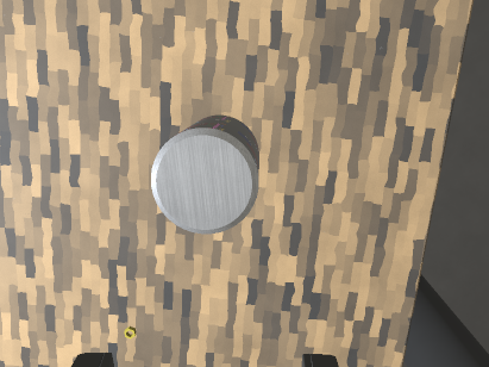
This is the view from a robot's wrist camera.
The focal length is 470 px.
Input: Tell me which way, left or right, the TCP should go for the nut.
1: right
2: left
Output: 2
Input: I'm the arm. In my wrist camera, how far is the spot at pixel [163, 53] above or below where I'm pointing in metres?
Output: 0.019 meters up
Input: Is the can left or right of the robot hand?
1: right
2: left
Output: 2
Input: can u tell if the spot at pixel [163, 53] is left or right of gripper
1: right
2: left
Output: 2
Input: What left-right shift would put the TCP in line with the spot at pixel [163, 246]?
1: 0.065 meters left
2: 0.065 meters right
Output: 1
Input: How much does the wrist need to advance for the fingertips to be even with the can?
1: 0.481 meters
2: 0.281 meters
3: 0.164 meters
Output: 3
